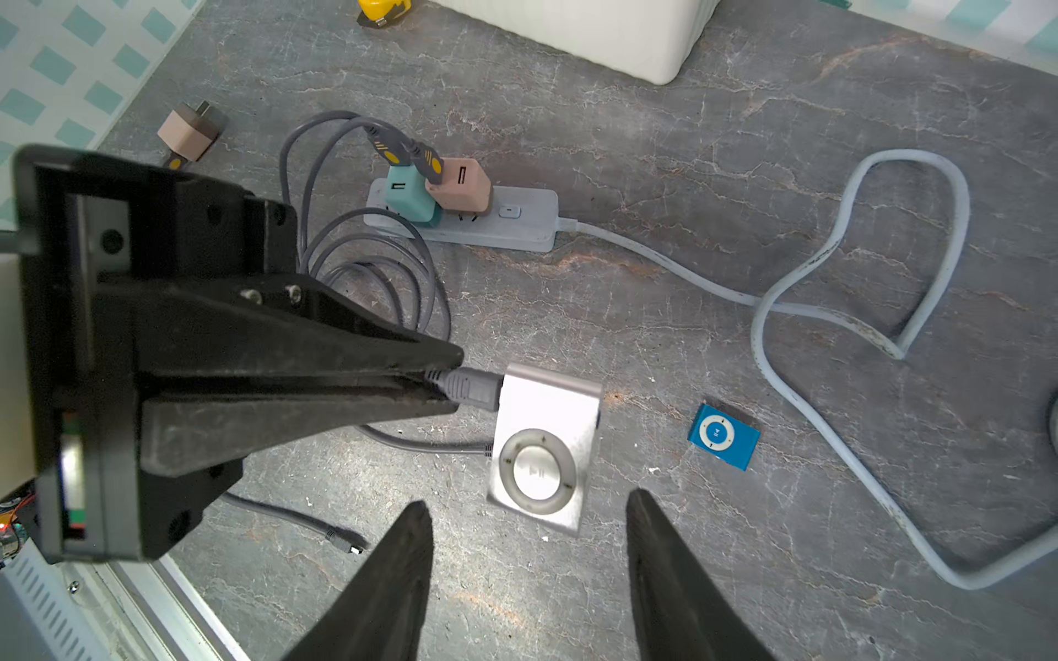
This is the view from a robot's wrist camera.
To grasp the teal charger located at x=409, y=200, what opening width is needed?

3.2 centimeters.

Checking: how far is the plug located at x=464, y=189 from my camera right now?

27.0 centimeters.

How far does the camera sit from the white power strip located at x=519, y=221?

30.6 centimeters.

